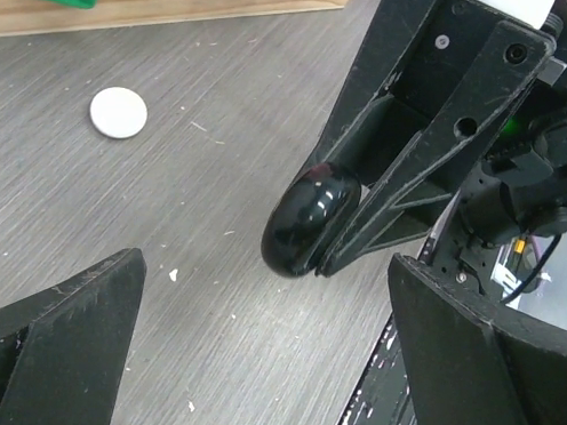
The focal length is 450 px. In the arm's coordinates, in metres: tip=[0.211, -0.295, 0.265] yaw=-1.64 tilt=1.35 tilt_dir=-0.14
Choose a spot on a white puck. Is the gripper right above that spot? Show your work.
White puck: at (117, 106)
Where the gripper would land: (168, 356)
Gap right in the image ≈ -0.074 m
Gap up in the image ≈ 0.210 m
Image right, in the arm's axes = (cos(yaw), sin(yaw)) = (cos(-1.64), sin(-1.64)) = (-0.069, -0.998)
Image up, in the arm's axes = (-sin(yaw), cos(yaw)) = (0.998, -0.069)
Move = gap right × image right + gap up × image up = -0.074 × (-0.069, -0.998) + 0.210 × (0.998, -0.069) = (0.215, 0.059) m
Target = tip + move = (0.211, -0.295) + (0.215, 0.059) = (0.426, -0.236) m
Length of the move = √(0.215² + 0.059²) = 0.223 m
Lined up (within 0.02 m)? 0.223 ≥ 0.02, so no
